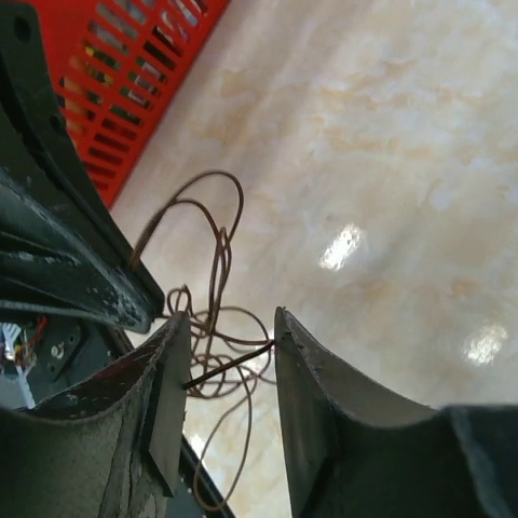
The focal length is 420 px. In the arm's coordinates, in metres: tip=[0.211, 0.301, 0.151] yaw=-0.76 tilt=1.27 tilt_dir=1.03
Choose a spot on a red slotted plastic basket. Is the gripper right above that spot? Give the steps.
Red slotted plastic basket: at (120, 54)
Going straight down, the gripper lands at: (366, 356)
Offset right in the image ≈ -0.156 m
Offset up in the image ≈ 0.250 m
Image right, in the arm's axes = (cos(yaw), sin(yaw)) = (cos(-0.76), sin(-0.76)) = (0.725, -0.689)
Image up, in the arm's axes = (-sin(yaw), cos(yaw)) = (0.689, 0.725)
Move = offset right × image right + offset up × image up = -0.156 × (0.725, -0.689) + 0.250 × (0.689, 0.725) = (0.059, 0.289) m
New position = tip + move = (0.211, 0.301) + (0.059, 0.289) = (0.270, 0.590) m
Distance to move = √(0.059² + 0.289²) = 0.295 m
Lined up (within 0.02 m)? 0.295 ≥ 0.02, so no
